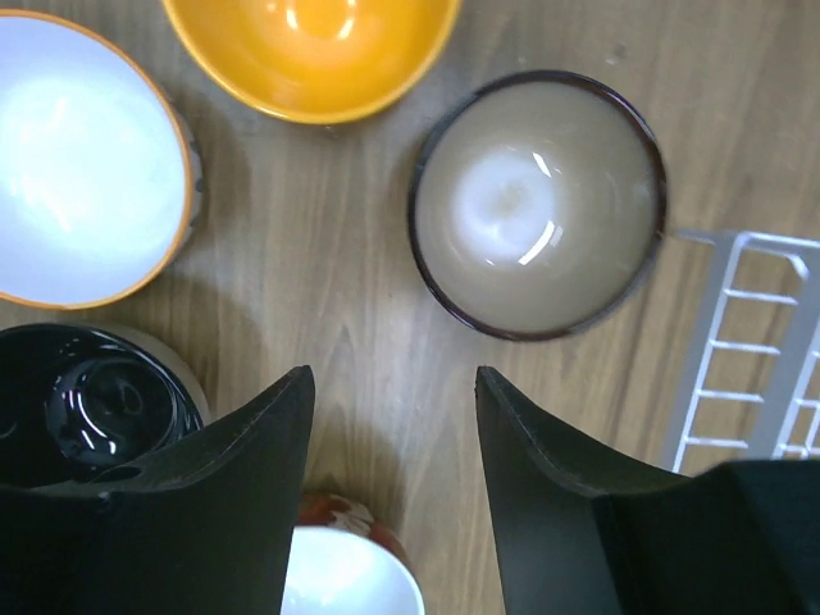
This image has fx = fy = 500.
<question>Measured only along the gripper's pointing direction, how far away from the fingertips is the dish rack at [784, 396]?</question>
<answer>78 mm</answer>
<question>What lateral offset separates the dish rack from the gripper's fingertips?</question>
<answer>242 mm to the right</answer>
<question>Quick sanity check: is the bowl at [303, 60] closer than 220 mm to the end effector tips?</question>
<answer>yep</answer>
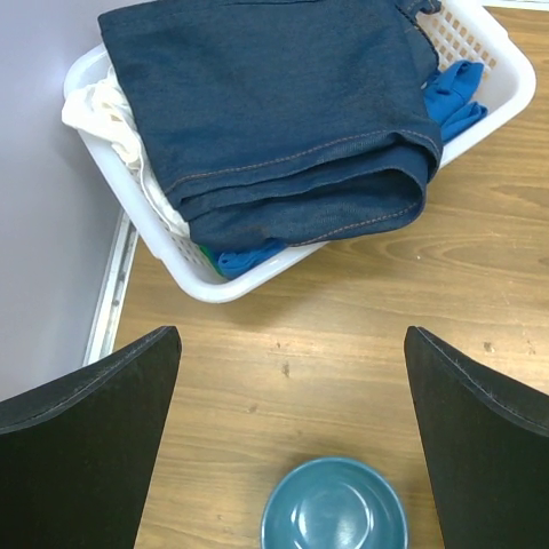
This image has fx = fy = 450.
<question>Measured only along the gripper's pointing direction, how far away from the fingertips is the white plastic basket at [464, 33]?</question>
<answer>353 mm</answer>
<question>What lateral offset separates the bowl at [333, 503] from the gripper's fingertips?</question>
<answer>27 mm to the right</answer>
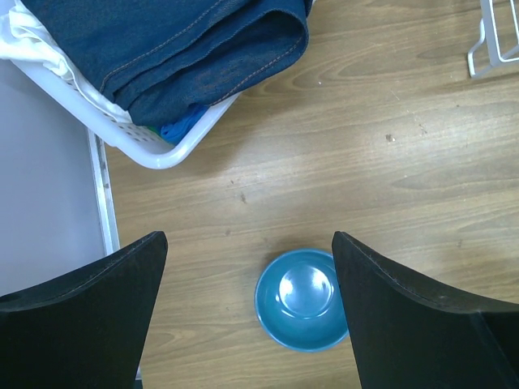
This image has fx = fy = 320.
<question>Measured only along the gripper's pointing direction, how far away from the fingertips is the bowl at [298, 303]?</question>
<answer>69 mm</answer>
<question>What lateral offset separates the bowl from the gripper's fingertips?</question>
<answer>51 mm to the right</answer>
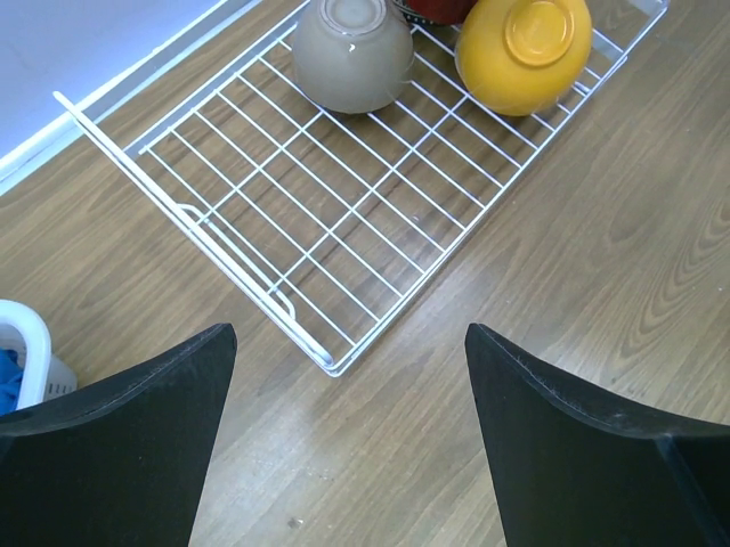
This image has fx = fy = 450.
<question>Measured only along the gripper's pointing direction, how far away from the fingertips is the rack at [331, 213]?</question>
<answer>235 mm</answer>
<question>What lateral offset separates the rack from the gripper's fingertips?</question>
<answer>28 mm to the left</answer>
